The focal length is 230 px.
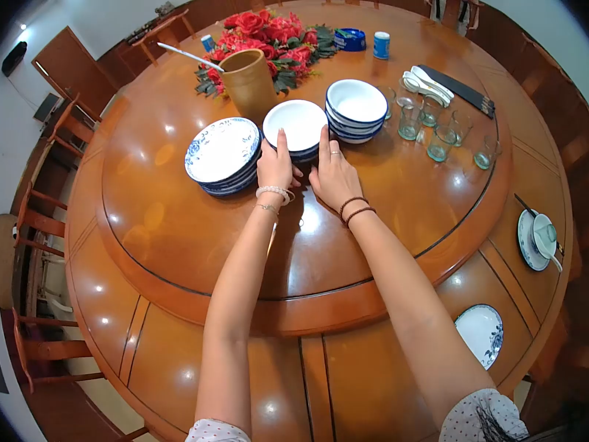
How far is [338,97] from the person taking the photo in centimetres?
35.3

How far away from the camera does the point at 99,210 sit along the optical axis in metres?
0.533

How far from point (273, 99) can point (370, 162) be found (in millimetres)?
244

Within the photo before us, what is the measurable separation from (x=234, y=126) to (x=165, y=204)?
0.246 metres

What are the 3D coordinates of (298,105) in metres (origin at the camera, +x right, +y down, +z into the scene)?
(0.007, -0.212, 0.377)

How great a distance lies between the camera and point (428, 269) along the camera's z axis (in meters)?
0.326

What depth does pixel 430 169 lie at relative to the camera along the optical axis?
0.384m

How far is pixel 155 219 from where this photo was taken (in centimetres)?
45.9

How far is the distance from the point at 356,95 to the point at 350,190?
179mm

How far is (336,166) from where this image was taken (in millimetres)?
356

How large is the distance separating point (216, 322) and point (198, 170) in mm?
289

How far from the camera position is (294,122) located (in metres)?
0.374

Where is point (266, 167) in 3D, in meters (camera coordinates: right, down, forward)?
(-0.044, -0.083, 0.347)

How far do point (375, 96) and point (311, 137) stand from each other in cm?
14.9

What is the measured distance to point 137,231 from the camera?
1.490 ft

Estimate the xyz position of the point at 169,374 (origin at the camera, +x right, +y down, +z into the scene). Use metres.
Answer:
(-0.380, 0.460, 0.487)

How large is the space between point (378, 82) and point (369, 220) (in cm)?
45.4

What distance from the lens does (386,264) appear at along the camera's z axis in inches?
10.23
